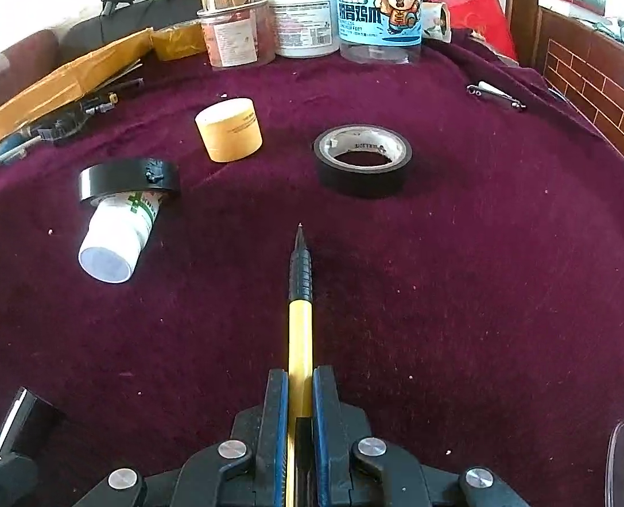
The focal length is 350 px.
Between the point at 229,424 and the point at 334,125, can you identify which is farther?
the point at 334,125

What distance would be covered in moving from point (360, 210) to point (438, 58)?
0.28 m

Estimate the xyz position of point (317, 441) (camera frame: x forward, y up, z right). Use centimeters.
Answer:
(8.7, -5.1, 0.2)

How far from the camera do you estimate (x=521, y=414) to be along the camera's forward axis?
11.1cm

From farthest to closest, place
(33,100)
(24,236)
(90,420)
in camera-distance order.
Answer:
(33,100) > (24,236) > (90,420)

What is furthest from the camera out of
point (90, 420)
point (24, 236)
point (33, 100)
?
point (33, 100)

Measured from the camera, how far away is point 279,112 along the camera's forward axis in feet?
0.93

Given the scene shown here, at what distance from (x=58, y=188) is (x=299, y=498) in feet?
0.98

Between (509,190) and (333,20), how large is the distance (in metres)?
0.32

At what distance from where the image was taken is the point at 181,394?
126 mm

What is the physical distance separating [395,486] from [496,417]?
7.4 centimetres

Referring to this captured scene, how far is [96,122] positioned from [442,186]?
36.8 centimetres

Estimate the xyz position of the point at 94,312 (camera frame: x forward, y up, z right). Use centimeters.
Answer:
(15.5, -2.8, -11.2)

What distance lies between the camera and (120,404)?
0.399 ft

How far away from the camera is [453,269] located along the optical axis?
0.16 m

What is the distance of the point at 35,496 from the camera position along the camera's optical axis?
0.287 feet

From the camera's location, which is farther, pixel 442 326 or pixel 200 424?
pixel 442 326

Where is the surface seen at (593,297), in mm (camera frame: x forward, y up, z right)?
(145, -19, 152)

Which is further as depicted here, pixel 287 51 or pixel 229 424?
pixel 287 51

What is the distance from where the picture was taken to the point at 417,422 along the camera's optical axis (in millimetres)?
114

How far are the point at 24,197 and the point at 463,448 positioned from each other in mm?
375

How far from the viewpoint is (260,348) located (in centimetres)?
13.9

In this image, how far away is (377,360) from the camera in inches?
5.23
